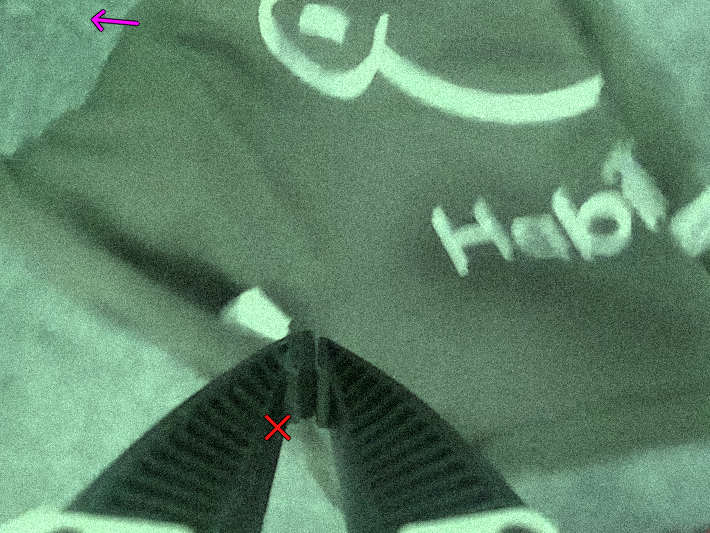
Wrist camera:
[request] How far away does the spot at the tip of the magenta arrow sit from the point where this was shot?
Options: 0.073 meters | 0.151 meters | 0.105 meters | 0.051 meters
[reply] 0.151 meters
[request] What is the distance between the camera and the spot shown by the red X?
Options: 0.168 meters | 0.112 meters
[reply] 0.112 meters
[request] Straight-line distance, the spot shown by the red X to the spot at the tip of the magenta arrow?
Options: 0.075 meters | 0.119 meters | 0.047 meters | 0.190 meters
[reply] 0.119 meters
